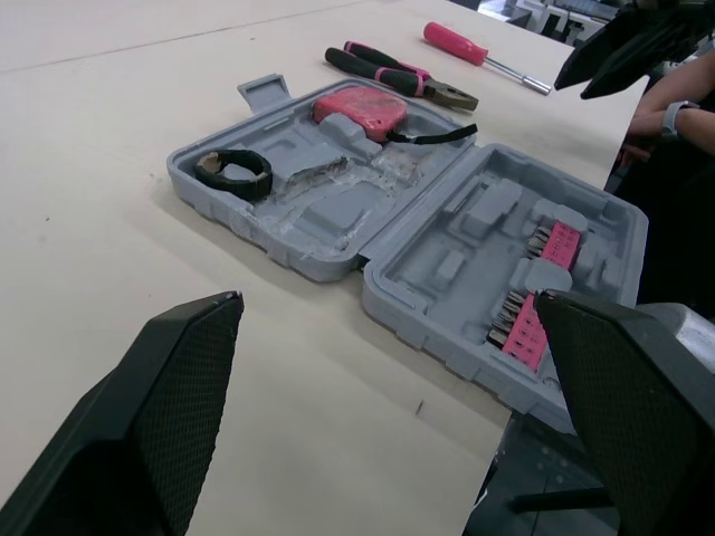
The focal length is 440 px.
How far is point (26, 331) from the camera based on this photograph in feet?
0.565

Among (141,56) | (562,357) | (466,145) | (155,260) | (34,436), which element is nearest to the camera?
(562,357)

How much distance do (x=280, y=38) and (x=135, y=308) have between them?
38.1 cm

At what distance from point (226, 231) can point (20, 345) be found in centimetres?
10.1

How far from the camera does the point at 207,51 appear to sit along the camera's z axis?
0.404 meters

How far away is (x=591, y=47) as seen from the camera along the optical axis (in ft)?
1.200

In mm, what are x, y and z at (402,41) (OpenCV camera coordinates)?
(62, -276, 540)

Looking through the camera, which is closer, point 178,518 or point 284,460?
point 178,518

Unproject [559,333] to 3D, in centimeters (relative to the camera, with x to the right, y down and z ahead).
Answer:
(4.3, 1.4, 9.2)

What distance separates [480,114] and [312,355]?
329 mm

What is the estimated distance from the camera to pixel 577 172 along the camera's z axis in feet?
1.211

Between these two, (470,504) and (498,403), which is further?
(498,403)

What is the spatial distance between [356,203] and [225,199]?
0.077m

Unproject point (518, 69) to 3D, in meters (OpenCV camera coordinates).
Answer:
(0.209, -0.247, 0.550)

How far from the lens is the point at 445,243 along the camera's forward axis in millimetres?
245

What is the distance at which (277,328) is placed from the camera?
19.4cm

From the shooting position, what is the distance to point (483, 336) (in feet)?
0.672

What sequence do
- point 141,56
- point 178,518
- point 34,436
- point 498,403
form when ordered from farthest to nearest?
point 141,56, point 498,403, point 34,436, point 178,518

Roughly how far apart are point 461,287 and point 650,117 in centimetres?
91.1

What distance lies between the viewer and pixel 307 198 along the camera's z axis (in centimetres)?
25.6

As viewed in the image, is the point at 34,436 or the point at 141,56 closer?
the point at 34,436

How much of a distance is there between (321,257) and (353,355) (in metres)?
0.048

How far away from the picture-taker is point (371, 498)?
15.1 cm
